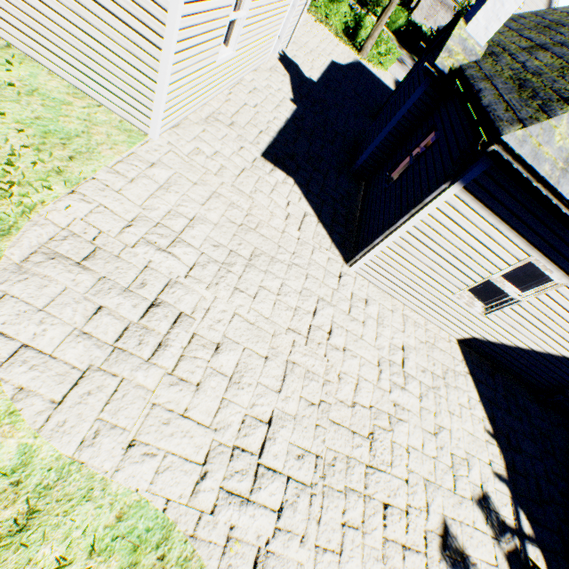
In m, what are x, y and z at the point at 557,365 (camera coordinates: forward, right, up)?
(7.04, 6.76, -2.01)

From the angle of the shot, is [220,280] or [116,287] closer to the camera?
[116,287]

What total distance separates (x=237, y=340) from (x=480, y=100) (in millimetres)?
5715

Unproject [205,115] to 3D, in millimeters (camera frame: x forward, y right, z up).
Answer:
(6723, -1859, 4002)

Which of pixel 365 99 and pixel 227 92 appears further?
pixel 365 99

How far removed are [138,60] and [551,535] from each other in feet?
37.6

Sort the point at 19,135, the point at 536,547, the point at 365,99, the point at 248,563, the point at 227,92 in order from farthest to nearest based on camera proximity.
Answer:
the point at 365,99
the point at 227,92
the point at 536,547
the point at 19,135
the point at 248,563

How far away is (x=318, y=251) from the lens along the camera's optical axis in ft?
20.7

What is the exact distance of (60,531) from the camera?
256cm

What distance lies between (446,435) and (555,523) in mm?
3097

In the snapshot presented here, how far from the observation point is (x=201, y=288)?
14.6 feet

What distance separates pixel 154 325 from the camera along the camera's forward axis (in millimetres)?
3820

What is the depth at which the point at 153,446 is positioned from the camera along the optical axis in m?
3.18

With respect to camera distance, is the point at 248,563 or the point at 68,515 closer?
the point at 68,515

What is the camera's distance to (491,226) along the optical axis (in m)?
4.96

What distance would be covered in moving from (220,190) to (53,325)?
3.67 m

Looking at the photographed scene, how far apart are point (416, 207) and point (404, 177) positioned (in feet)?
5.99

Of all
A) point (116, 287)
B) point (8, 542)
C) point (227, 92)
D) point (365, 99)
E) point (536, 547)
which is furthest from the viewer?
point (365, 99)

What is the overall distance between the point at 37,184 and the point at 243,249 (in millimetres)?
3069

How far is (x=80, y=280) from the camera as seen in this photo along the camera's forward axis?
3.65 metres

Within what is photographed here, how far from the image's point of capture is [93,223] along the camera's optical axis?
13.4 ft

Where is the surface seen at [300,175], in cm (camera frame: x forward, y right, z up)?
(747, 41, 286)

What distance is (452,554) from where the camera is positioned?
14.3ft
